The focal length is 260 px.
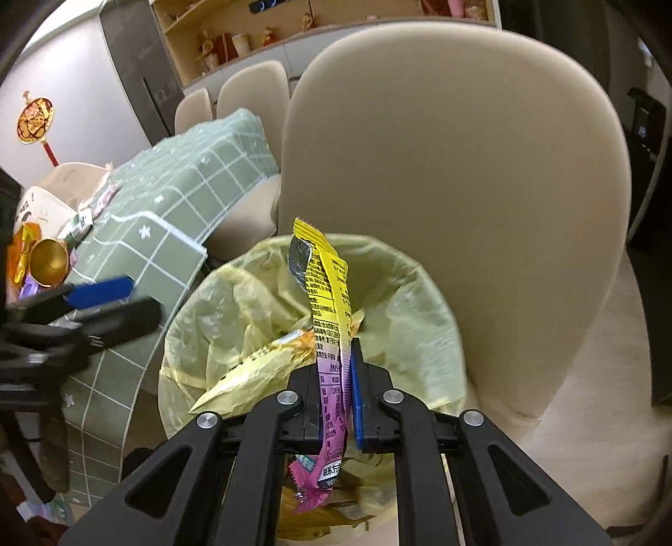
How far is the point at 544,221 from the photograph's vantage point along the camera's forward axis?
16.1 centimetres

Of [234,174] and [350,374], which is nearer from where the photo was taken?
[350,374]

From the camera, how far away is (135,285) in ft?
0.64

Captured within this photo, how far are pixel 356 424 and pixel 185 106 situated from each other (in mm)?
1559

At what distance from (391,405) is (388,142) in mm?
241

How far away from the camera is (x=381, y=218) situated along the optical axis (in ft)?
0.90

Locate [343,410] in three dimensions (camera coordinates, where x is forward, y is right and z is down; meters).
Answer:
(0.086, 0.003, 0.046)

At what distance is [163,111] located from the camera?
49.90 inches

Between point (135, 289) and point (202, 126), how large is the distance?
0.52 metres

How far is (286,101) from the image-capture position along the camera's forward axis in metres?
0.68

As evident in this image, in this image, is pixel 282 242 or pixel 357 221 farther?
pixel 357 221

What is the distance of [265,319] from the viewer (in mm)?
198

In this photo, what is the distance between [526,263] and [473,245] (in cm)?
5.4

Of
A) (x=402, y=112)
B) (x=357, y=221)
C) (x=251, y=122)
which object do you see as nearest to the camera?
(x=402, y=112)

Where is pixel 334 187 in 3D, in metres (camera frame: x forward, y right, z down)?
(0.295, -0.002, -0.114)

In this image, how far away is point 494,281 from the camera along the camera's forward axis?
0.21 meters

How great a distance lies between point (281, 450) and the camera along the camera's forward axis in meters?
0.06
